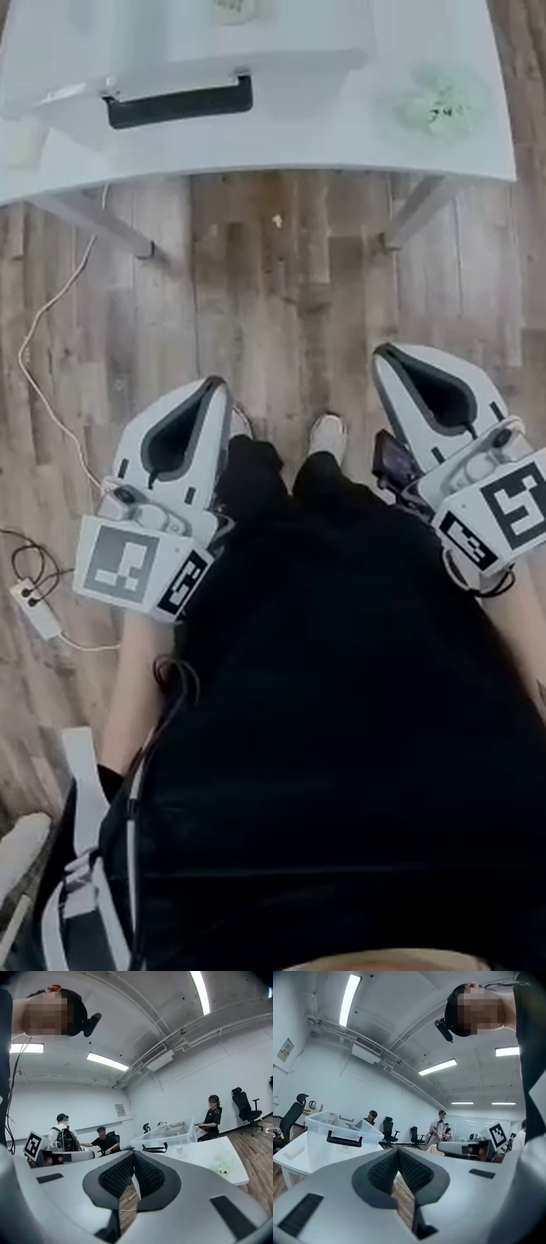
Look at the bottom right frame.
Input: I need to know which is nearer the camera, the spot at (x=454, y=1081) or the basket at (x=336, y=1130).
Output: the basket at (x=336, y=1130)
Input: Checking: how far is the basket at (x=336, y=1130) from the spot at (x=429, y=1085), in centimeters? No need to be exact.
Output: around 470 cm
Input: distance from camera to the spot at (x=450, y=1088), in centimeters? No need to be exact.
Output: around 468 cm
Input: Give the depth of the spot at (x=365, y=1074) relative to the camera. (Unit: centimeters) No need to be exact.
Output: around 256 cm
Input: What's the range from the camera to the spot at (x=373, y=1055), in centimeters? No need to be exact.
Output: around 209 cm
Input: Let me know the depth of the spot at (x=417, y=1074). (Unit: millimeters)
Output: around 3606 mm
